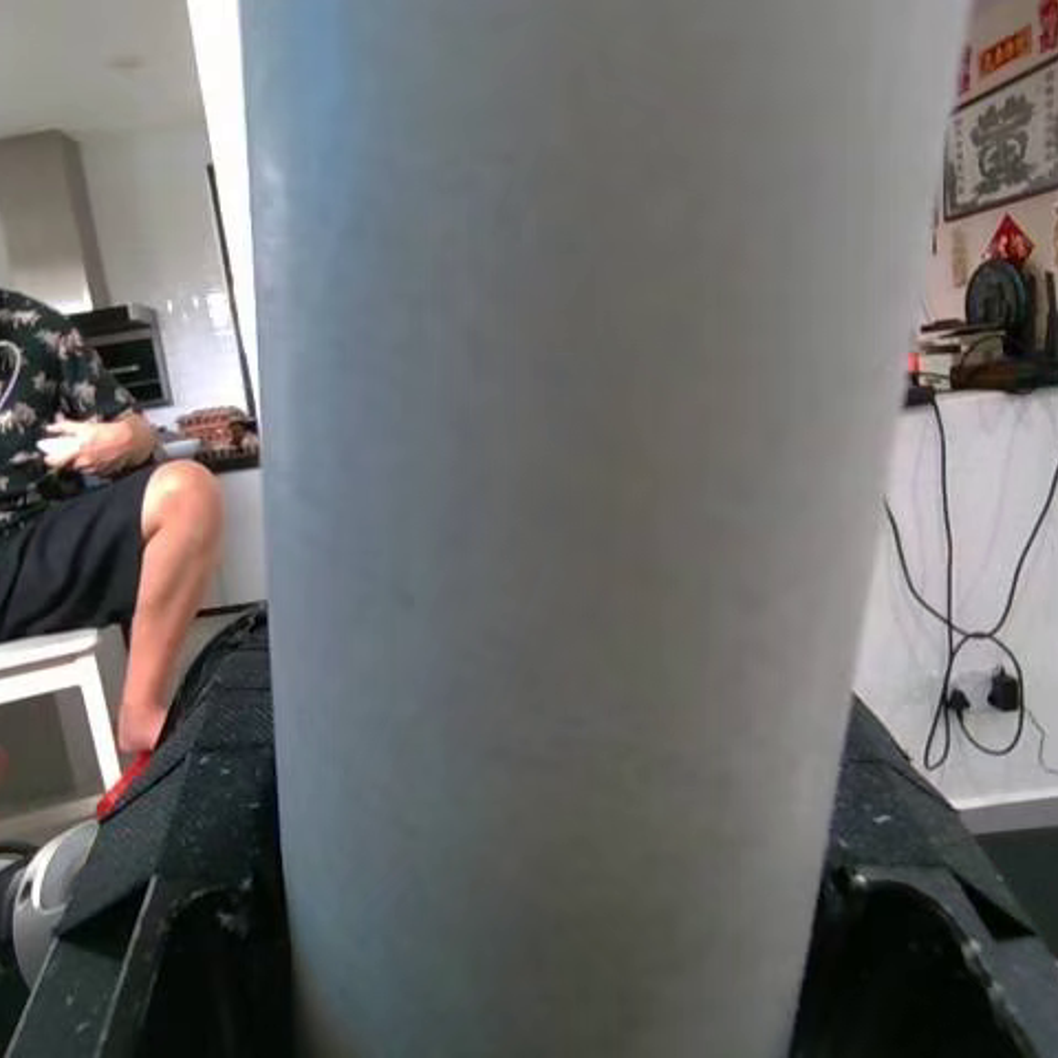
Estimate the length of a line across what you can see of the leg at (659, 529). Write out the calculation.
Physical span ~ 3.9 cm
Endpoints: (267, 529), (876, 529)
Span in the image = 876 - 267 = 609 px
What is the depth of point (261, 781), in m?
0.067
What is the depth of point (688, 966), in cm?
5.5
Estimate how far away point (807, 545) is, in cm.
5.4
